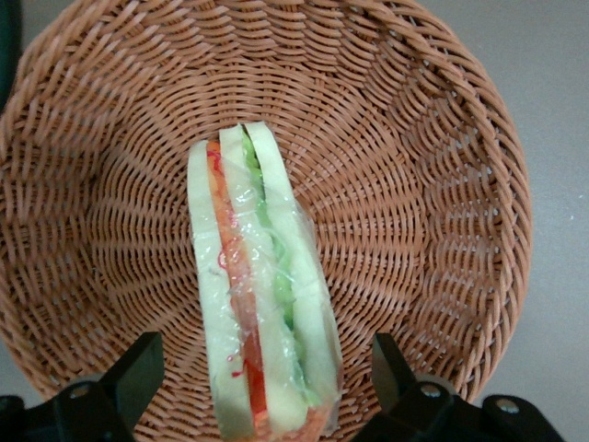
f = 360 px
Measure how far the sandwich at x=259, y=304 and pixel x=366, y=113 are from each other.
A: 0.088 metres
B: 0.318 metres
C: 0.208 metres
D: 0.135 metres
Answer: D
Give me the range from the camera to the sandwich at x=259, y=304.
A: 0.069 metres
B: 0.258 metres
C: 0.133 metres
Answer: C
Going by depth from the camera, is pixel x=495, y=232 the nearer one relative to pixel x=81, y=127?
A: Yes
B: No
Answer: A
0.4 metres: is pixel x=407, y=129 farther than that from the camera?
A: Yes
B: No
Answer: B
